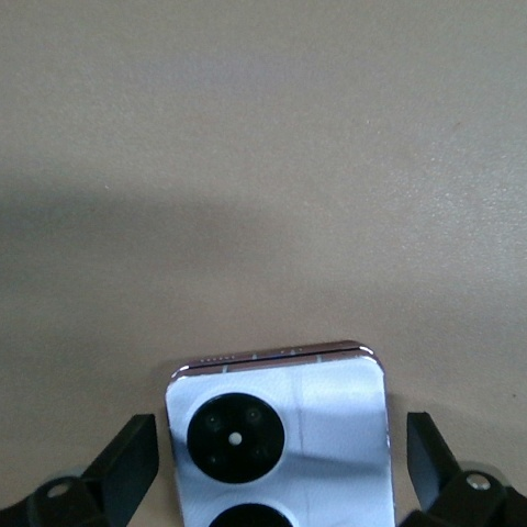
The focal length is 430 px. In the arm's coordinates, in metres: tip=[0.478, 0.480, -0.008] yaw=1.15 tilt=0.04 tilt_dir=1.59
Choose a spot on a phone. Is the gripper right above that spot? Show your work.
Phone: at (282, 439)
Where the gripper would land: (282, 419)
Offset right in the picture ≈ 0.002 m
Offset up in the picture ≈ 0.004 m
Picture right, in the arm's axes = (cos(yaw), sin(yaw)) = (cos(1.15), sin(1.15)) = (0.408, 0.913)
Picture up, in the arm's axes = (-sin(yaw), cos(yaw)) = (-0.913, 0.408)
Move = offset right · picture right + offset up · picture up = 0.002 · (0.408, 0.913) + 0.004 · (-0.913, 0.408) = (-0.003, 0.003) m
Goal = tip + move = (0.478, 0.480) + (-0.003, 0.003) = (0.475, 0.483) m
Length of the move = √((-0.003)² + 0.003²) = 0.004 m
Lined up (within 0.02 m)? 0.004 < 0.02, so yes
